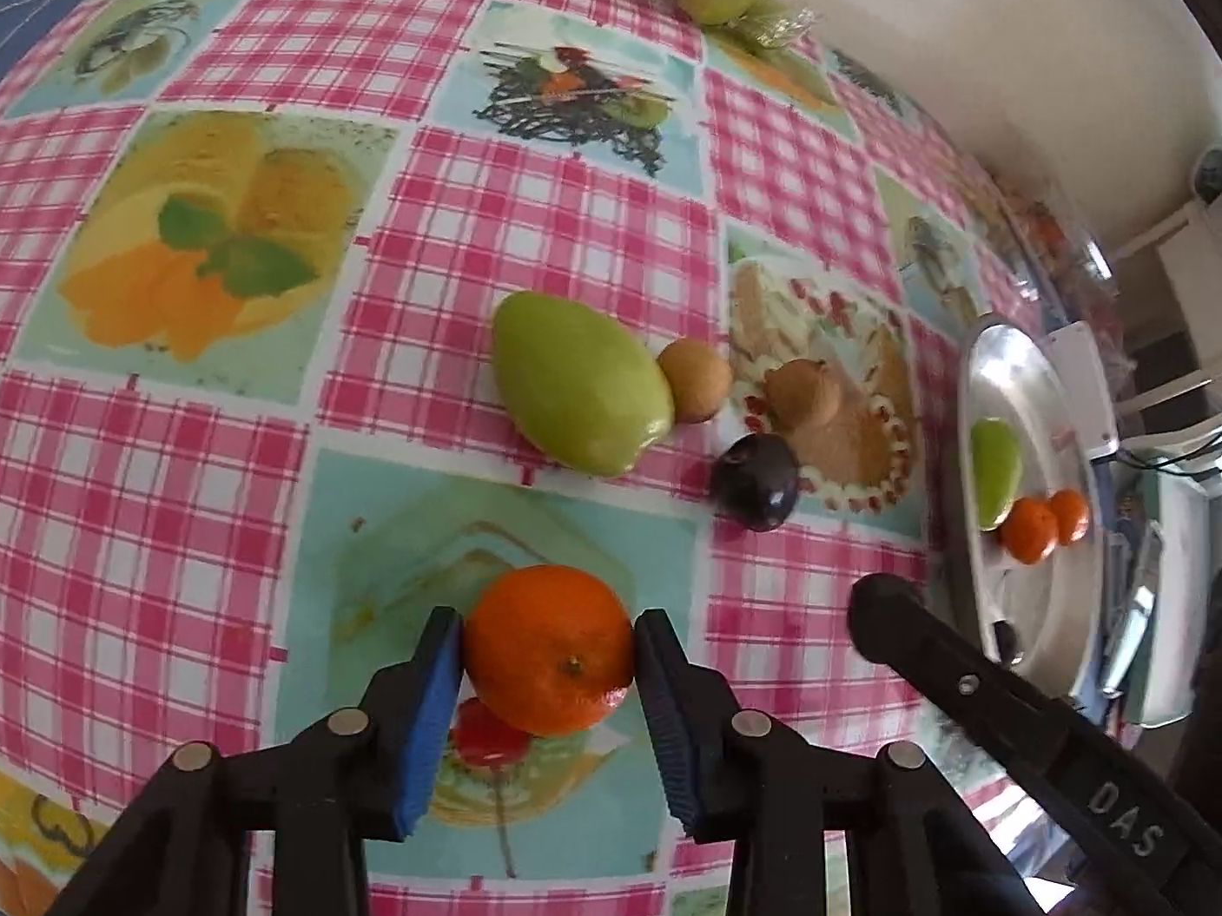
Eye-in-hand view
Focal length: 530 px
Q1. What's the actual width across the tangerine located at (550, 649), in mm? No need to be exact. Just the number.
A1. 37

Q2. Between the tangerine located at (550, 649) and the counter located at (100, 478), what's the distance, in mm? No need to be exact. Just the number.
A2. 133

